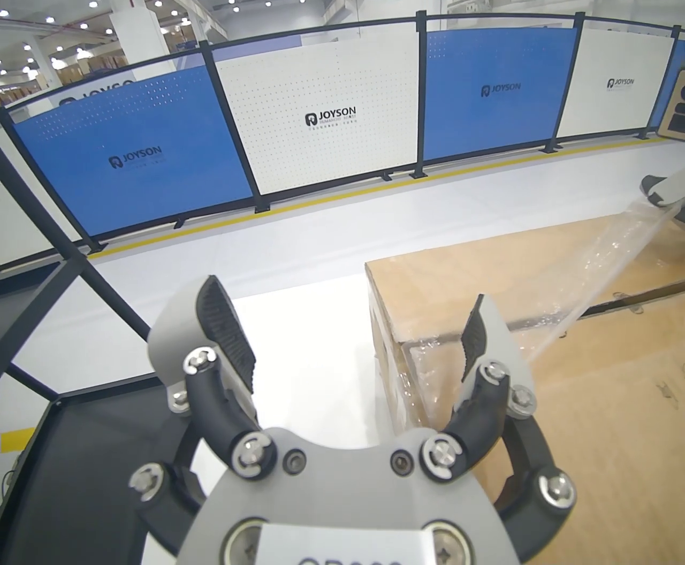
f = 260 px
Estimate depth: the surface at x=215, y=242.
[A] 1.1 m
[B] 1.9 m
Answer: [B]
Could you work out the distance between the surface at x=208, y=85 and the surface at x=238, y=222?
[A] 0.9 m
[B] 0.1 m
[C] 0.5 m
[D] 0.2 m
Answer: [A]
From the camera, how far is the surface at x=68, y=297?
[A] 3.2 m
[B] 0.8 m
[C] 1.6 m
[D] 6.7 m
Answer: [C]
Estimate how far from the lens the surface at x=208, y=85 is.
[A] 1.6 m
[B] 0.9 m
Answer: [A]
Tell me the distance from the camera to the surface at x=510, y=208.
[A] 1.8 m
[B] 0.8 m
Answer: [A]
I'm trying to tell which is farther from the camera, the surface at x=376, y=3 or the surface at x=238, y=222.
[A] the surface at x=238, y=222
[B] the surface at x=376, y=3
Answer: [B]
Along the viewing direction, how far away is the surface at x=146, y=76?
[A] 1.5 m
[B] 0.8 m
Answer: [A]
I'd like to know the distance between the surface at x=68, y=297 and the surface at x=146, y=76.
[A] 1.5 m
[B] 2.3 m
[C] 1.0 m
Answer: [A]
